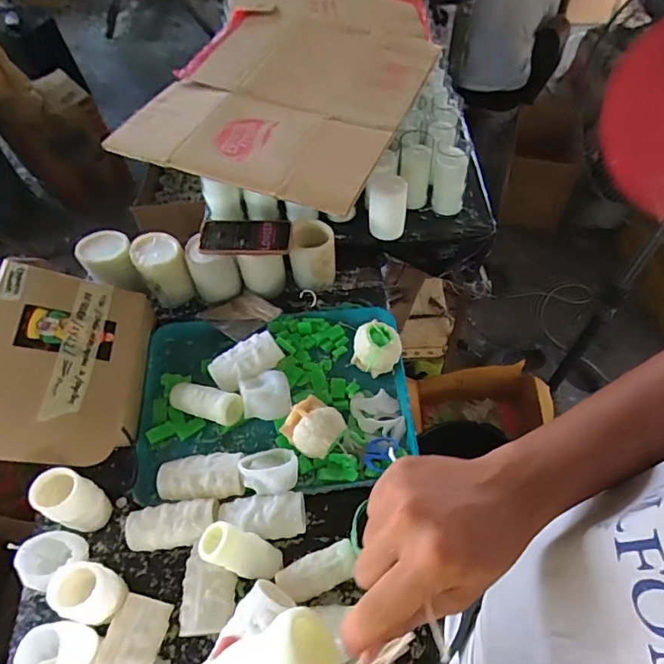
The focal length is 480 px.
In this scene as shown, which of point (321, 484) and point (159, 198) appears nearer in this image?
point (321, 484)

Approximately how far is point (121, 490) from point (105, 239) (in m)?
0.42

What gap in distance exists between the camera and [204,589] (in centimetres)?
62.0

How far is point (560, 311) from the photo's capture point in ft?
5.65

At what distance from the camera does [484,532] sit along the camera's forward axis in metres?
0.25

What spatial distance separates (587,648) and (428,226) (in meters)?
0.86

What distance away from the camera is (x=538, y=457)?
302mm

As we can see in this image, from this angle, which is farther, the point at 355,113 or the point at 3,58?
the point at 3,58

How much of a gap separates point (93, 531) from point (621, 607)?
0.70 m

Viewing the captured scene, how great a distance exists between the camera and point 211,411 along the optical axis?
30.02 inches

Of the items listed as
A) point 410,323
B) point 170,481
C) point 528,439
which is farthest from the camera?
point 410,323

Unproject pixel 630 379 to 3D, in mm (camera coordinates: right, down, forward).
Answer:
(241, 39, 362)

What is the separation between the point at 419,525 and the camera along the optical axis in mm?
243

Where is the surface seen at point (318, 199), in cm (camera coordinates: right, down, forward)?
(-1.7, -20.8, 81.9)

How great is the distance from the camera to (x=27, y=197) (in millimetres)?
2022

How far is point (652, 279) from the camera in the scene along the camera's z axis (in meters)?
1.51

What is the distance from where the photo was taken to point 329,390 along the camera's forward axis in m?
0.82

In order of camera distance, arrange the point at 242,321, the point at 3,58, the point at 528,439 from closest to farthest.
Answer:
the point at 528,439 < the point at 242,321 < the point at 3,58

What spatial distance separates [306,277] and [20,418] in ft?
1.65

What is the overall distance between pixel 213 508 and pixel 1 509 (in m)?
1.14

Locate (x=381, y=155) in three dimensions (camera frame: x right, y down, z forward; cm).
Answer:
(9.8, -32.1, 93.7)

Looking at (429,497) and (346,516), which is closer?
(429,497)

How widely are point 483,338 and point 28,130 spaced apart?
1732 millimetres
